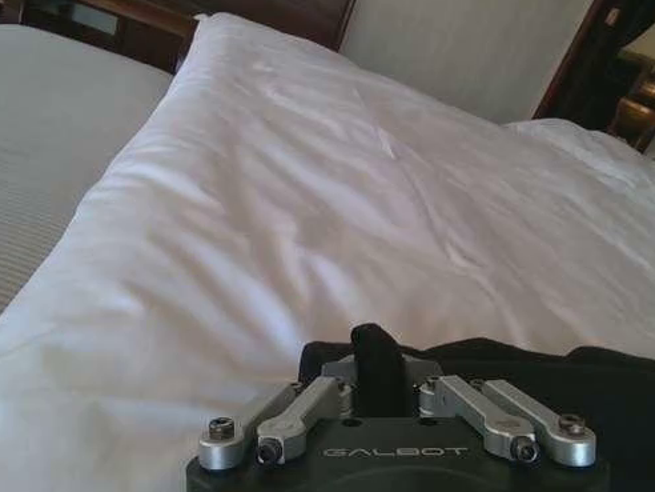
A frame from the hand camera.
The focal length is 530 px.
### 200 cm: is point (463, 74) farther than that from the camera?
yes

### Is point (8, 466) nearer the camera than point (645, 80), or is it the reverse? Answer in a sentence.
Point (8, 466) is nearer.

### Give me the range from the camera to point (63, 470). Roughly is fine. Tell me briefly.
About 19 cm from the camera.

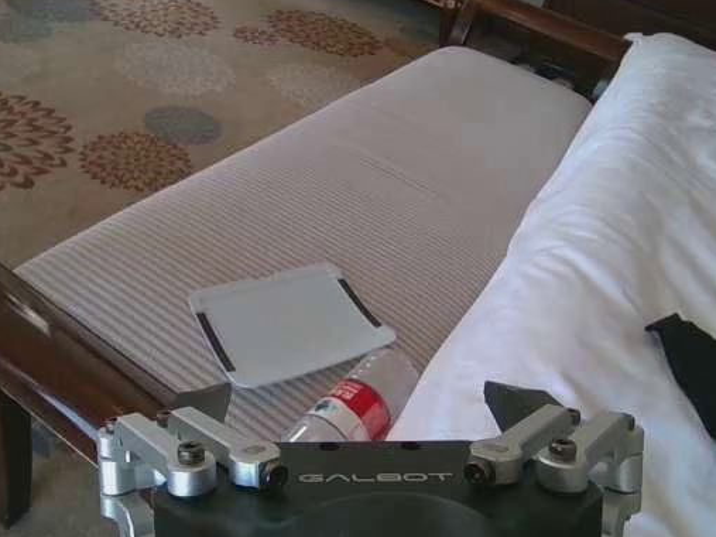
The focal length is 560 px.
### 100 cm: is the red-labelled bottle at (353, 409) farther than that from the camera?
no

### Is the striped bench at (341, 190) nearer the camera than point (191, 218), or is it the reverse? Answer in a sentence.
Point (191, 218) is nearer.

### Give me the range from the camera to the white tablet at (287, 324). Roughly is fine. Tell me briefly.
About 61 cm from the camera.

